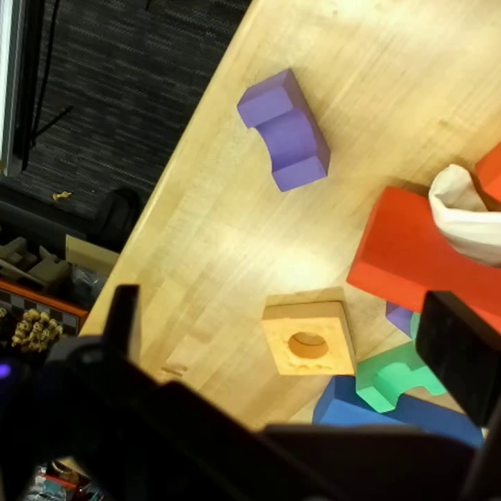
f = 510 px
Input: Let me know whether the purple block at column 288, row 132 exceeds 2 cm in width.
Output: Yes
Input: Length of the straight line joining the green block at column 396, row 376 and the yellow block at column 298, row 324?
Output: Approx. 10.6 cm
Input: Can you measure the purple block at column 288, row 132 to the blue block at column 431, row 417?
Output: Approx. 33.9 cm
Input: how long is the purple block at column 288, row 132
Output: Approx. 8.1 cm
